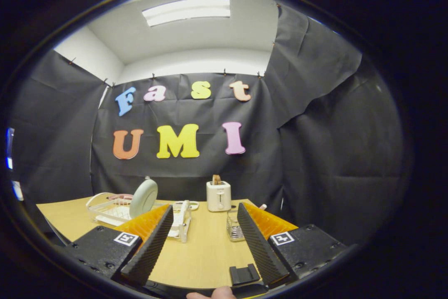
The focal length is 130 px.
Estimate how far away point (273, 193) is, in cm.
97.0
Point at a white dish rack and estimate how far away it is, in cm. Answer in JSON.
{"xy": [112, 212], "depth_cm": 43.1}
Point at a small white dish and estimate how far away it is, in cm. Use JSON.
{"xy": [194, 206], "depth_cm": 71.5}
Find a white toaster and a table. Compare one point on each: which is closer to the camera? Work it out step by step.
White toaster: pixel (218, 195), depth ≈ 63.9 cm
Table: pixel (203, 249), depth ≈ 27.3 cm
Depths: 27.3 < 63.9
Closer: table
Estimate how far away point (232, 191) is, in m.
1.011
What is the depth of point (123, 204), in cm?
57.9
